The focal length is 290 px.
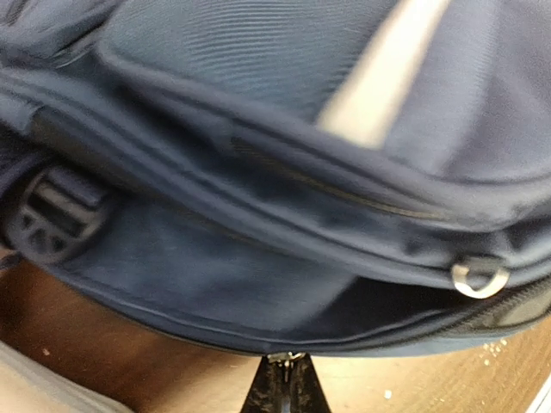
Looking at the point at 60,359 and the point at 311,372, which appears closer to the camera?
the point at 311,372

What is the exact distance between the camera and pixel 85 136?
0.219 ft

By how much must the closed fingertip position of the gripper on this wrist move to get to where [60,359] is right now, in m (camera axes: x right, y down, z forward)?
(-0.122, 0.025, 0.019)

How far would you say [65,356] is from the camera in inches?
4.44

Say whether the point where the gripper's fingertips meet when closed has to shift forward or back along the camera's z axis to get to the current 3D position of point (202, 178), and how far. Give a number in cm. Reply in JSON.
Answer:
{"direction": "back", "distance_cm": 2.7}

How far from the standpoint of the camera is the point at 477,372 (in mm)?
154

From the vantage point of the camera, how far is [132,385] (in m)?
0.117

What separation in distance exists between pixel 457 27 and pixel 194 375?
0.573 ft

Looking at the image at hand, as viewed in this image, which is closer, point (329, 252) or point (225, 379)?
point (329, 252)

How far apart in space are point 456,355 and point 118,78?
224mm

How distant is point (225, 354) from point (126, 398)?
6.2 cm

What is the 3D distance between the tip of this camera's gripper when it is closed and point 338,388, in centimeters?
6.7

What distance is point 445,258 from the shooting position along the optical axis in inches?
2.30

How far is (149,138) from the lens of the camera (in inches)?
2.60

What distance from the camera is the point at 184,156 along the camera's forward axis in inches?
2.59

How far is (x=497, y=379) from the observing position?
15.7 centimetres

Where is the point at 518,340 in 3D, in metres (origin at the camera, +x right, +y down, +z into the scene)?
(0.191, 0.101, 0.165)

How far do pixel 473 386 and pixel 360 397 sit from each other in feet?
0.319

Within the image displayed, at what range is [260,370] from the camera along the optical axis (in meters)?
0.078

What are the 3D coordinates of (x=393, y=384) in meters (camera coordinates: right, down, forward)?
(0.065, 0.099, 0.142)

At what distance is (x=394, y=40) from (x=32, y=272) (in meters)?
0.190

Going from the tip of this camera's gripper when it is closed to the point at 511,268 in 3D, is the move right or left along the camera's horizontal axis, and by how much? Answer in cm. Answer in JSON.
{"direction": "right", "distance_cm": 5.4}

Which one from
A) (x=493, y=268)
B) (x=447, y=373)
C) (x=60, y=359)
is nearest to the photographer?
(x=493, y=268)

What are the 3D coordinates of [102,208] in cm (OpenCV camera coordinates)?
(-5.6, -0.2, 7.8)

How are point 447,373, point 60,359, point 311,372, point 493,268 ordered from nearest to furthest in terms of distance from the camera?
point 493,268 → point 311,372 → point 60,359 → point 447,373

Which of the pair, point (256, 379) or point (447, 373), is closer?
point (256, 379)
